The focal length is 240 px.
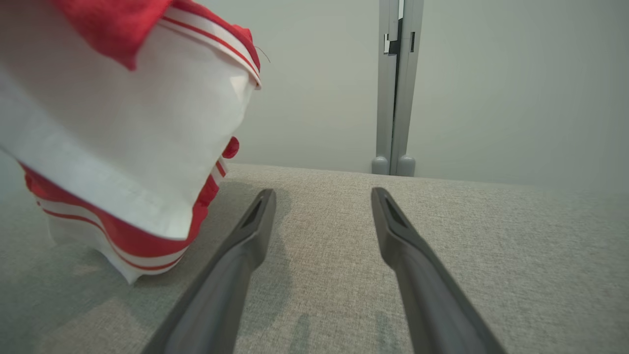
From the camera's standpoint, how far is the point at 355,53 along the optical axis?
0.470m

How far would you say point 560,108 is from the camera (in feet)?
1.395

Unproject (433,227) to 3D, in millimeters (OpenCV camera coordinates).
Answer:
(99, 44, 202)

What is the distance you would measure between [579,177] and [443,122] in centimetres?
30.5

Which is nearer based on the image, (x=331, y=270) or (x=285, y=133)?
(x=331, y=270)

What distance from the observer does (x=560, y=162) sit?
1.557 feet

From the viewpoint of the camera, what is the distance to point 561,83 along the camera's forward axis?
40.3 centimetres

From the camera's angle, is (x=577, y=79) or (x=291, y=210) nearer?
(x=291, y=210)

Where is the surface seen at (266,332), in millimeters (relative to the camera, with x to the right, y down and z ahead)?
(-28, 92, 140)

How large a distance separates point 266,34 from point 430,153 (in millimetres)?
431

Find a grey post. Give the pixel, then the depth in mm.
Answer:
(395, 88), 493 mm

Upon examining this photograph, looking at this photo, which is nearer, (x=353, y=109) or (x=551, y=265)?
(x=551, y=265)

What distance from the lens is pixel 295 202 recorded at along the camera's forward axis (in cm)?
24.9

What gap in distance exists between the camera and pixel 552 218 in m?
0.198

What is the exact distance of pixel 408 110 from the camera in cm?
50.4

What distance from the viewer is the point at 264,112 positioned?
22.88 inches

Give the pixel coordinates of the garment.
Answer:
(123, 128)

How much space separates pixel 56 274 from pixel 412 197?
1.076ft

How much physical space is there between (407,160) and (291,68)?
0.329 metres
